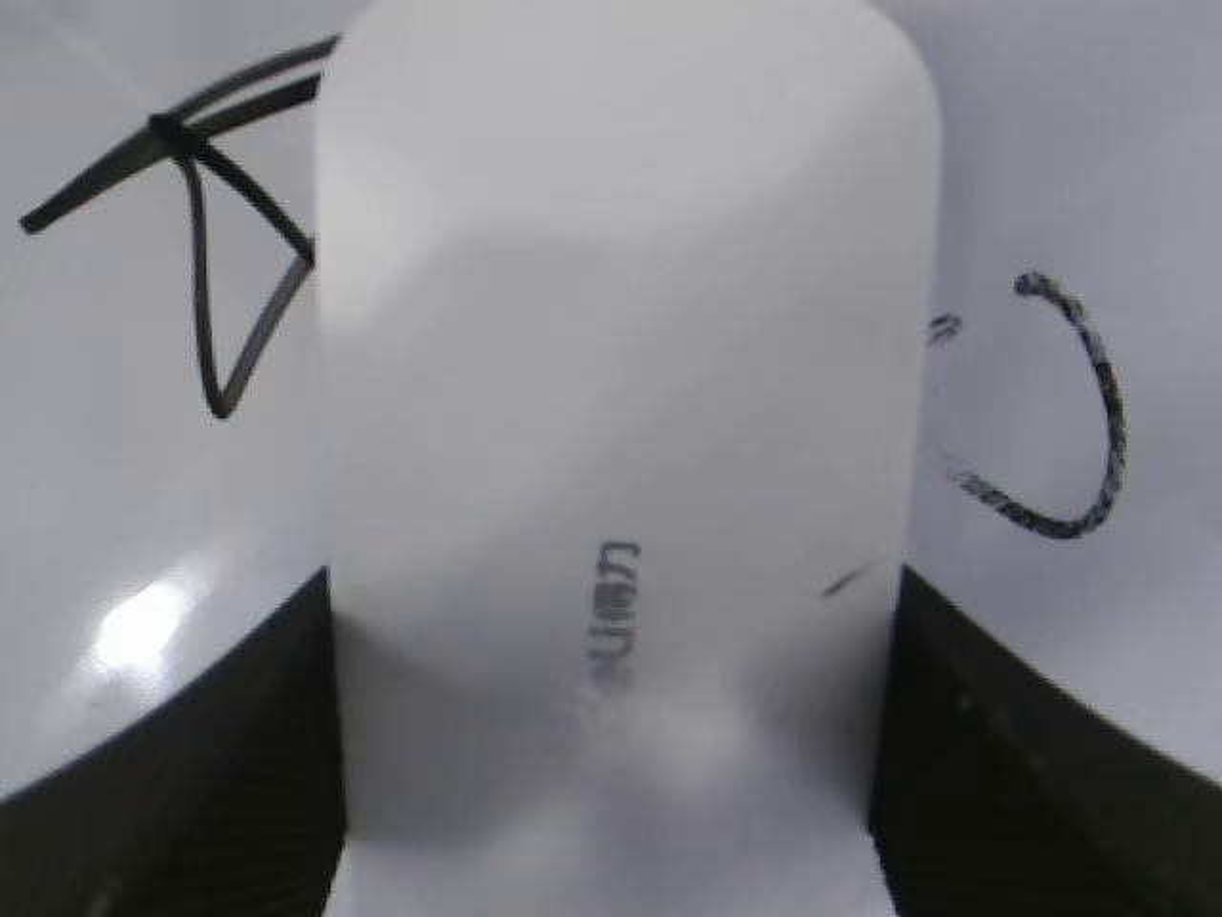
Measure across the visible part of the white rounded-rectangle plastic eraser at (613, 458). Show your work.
Actual size ≈ 6.0 cm
Opposite edges: (331, 458), (911, 458)
Size in pixels = 911 - 331 = 580 px
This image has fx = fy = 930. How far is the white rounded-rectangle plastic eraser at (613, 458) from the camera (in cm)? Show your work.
Distance = focal length × actual size / size in pixels = 930 × 6.0 / 580 = 9.6 cm
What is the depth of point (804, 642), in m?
0.100
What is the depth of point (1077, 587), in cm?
13.3
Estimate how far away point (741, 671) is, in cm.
10.1
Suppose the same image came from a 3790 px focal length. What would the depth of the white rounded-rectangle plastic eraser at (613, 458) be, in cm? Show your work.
Distance = focal length × actual size / size in pixels = 3790 × 6.0 / 580 = 39.2 cm
